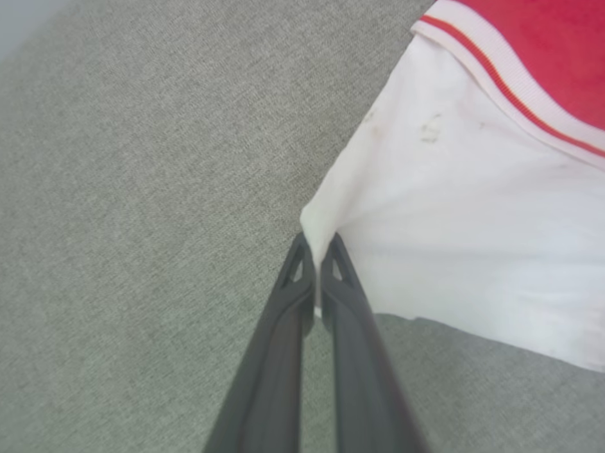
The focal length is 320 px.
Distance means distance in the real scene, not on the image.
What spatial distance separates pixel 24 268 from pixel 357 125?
183 millimetres

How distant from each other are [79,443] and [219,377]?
7.9 centimetres

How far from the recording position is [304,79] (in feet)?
0.47

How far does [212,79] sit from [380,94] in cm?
8.3

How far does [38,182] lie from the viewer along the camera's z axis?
176mm

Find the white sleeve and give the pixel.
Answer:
(498,209)

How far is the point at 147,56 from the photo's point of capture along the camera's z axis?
0.558ft

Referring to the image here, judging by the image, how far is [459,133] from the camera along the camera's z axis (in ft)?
0.42

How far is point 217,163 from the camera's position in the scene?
0.15m

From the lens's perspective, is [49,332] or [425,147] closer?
[425,147]

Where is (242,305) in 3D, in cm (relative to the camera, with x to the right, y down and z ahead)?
(-2.6, 3.4, 13.9)

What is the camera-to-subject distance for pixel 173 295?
0.483 ft

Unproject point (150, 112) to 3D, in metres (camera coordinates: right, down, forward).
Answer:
(-0.077, -0.058, 0.163)

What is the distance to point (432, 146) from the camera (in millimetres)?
129

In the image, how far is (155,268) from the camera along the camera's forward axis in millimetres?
151

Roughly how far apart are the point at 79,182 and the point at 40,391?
10.5 cm

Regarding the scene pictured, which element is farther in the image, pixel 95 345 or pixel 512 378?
pixel 95 345

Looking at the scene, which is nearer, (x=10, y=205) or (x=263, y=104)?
(x=263, y=104)
